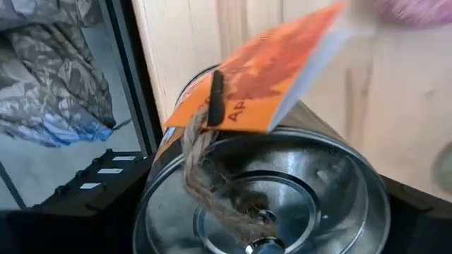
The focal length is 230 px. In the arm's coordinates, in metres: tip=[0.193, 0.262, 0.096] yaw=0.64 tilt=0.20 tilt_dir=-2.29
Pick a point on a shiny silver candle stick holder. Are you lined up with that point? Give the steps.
Shiny silver candle stick holder: at (263, 194)
Where the gripper would land: (246, 164)
Error right in the picture ~ 0.008 m
Error up in the picture ~ 0.009 m, ignoring height (the point only appears below the landing spot because of the viewpoint)
Picture right, in the arm's axes = (cos(yaw), sin(yaw)) = (cos(0.64), sin(0.64)) = (0.802, 0.597)
Picture up, in the arm's axes = (-sin(yaw), cos(yaw)) = (-0.597, 0.802)
Move = error right * picture right + error up * picture up = 0.008 * (0.802, 0.597) + 0.009 * (-0.597, 0.802) = (0.001, 0.012) m
Target = tip + move = (0.193, 0.262) + (0.001, 0.012) = (0.194, 0.274) m
Distance to move = sqrt(0.001**2 + 0.012**2) = 0.012 m
Lined up (within 0.02 m)? 0.012 < 0.02, so yes
